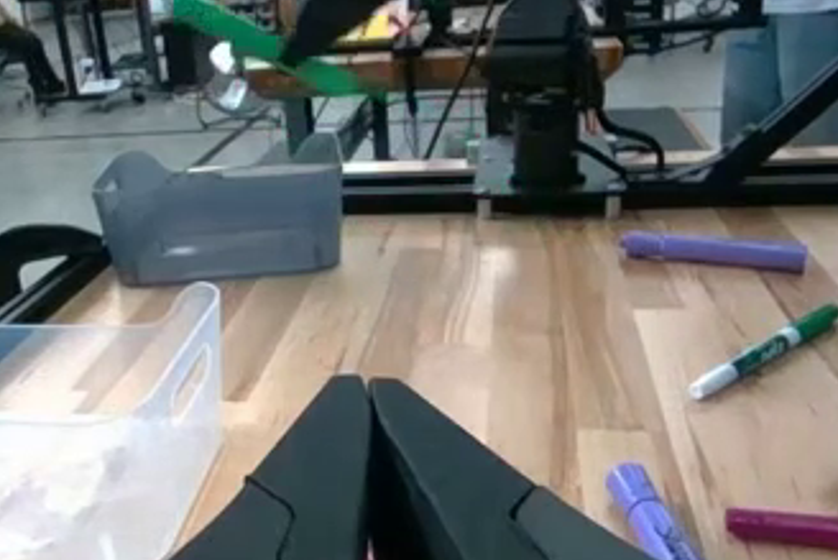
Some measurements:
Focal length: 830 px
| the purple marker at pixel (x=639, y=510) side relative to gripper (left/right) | right |
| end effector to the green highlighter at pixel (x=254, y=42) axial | 17 inches |
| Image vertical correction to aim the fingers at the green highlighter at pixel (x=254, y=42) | up |
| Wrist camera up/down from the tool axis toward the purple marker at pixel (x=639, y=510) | down |
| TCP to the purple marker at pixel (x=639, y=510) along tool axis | 8 inches |
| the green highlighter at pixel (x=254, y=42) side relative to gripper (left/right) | left |
